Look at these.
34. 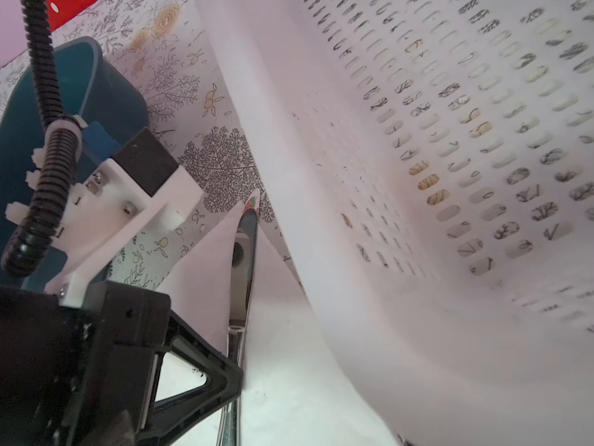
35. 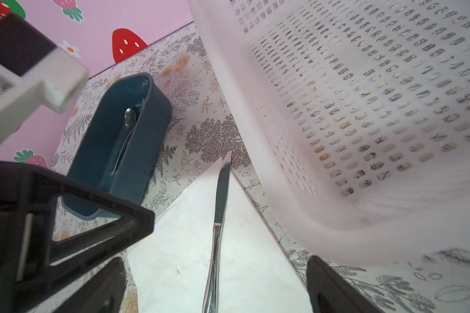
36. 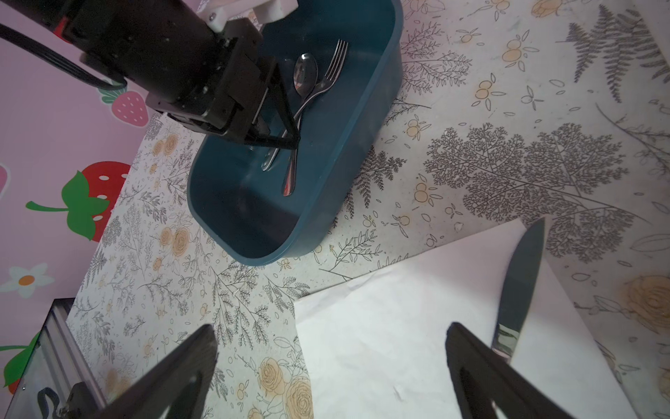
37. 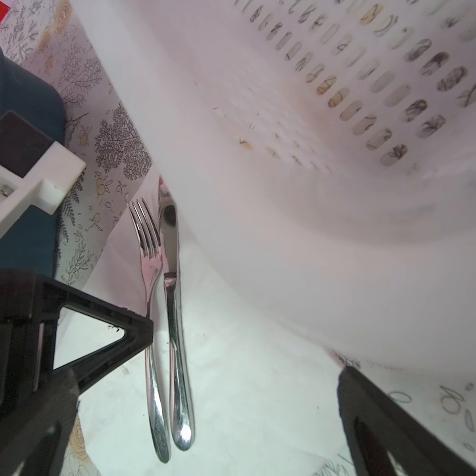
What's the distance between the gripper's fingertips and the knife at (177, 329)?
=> roughly 8.7cm
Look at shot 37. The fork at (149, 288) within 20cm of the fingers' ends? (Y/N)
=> Y
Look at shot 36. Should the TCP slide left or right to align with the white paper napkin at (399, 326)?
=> right
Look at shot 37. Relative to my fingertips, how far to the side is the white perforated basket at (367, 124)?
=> right by 7.8cm
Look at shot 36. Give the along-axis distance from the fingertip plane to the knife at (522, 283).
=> roughly 5.5cm
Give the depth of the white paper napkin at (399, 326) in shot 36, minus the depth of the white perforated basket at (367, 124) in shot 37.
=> 5.8cm
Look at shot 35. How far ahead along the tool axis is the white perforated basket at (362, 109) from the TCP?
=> roughly 13.9cm
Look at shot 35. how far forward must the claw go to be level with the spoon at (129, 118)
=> roughly 35.0cm
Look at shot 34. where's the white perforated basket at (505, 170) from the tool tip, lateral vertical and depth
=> right by 11.7cm, then up by 5.1cm, then forward by 8.9cm
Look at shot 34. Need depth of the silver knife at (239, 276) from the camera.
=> roughly 21.3cm
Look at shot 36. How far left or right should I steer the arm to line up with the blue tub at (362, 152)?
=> right by 3.0cm
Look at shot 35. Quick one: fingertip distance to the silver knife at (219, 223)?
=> roughly 14.6cm
